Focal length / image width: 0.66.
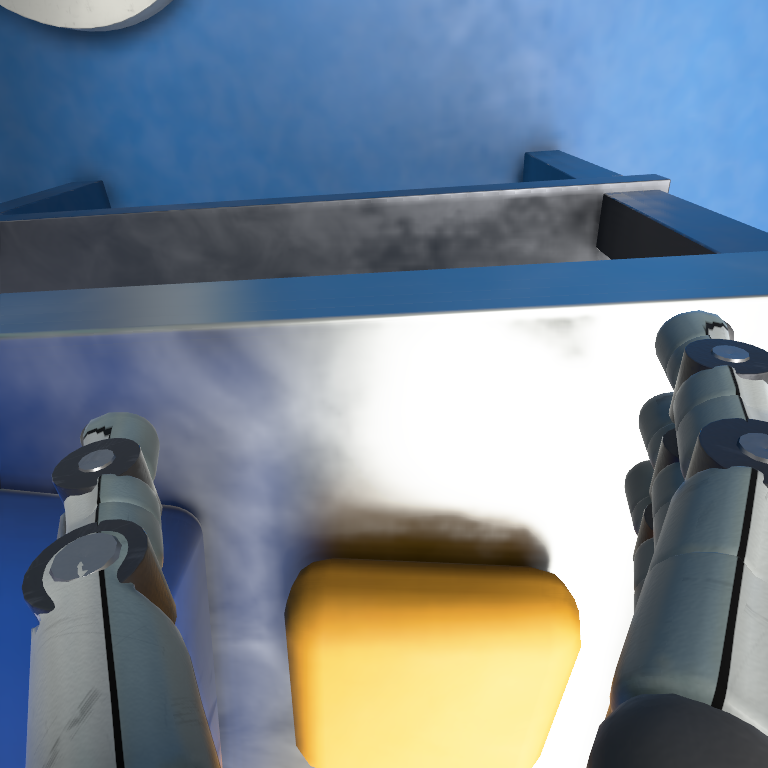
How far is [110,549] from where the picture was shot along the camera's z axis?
80 millimetres

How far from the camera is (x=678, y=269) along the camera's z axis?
15.8 centimetres

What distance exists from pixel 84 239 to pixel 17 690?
592mm

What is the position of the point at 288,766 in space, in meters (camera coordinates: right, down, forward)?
(-0.049, 0.198, 0.267)

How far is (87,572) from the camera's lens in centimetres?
7.6

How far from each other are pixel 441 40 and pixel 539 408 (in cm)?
87.3

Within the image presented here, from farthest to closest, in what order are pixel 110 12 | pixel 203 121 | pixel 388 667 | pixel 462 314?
pixel 203 121 → pixel 110 12 → pixel 388 667 → pixel 462 314

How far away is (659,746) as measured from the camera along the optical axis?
38 mm

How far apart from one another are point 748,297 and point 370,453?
0.375 feet

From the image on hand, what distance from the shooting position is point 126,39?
0.835 meters

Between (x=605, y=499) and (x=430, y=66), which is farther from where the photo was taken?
(x=430, y=66)

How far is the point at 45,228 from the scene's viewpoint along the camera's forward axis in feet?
1.937

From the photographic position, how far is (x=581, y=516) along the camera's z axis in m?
0.176

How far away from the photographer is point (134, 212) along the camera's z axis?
58.1cm

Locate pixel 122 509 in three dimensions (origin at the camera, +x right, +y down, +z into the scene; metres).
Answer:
(-0.046, 0.022, 0.091)

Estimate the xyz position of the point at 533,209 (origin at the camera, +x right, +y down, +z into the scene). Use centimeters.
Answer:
(16.4, -19.2, 56.8)

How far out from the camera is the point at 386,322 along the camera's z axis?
0.467ft

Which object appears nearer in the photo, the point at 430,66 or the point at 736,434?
the point at 736,434

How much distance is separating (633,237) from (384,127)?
0.554 metres

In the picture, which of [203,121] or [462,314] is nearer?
[462,314]

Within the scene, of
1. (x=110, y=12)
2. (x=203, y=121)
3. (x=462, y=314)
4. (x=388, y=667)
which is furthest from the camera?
(x=203, y=121)

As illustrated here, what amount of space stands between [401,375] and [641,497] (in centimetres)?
6.9

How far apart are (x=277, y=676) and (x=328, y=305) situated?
172 millimetres
